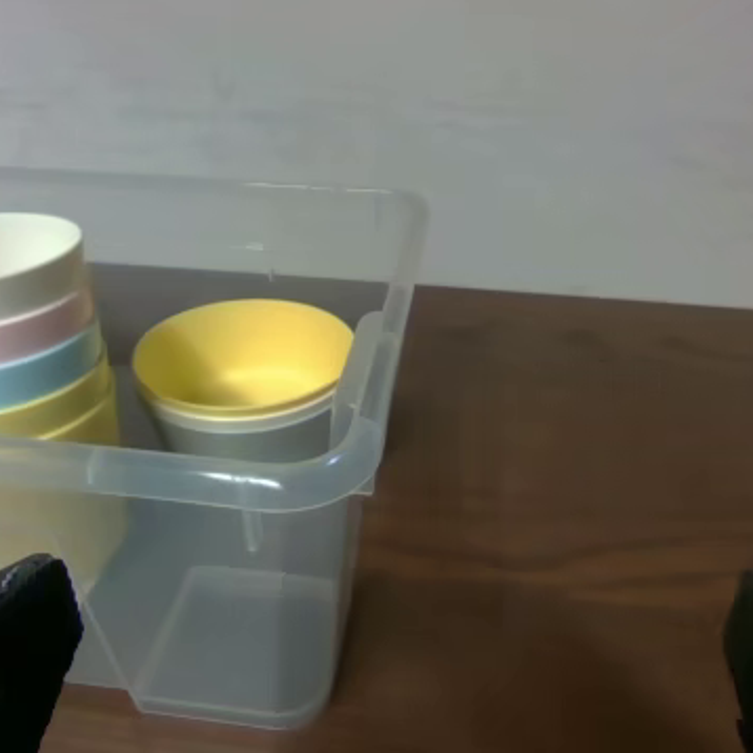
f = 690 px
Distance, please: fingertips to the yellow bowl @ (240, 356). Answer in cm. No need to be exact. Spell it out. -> Thirty-two centimetres
